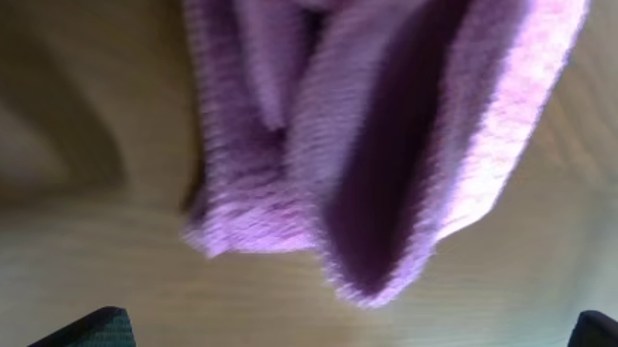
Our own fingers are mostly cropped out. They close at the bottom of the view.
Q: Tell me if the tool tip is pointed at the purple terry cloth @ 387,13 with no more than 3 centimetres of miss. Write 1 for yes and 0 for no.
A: 0
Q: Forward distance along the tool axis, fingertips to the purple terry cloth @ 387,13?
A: around 3.3 centimetres
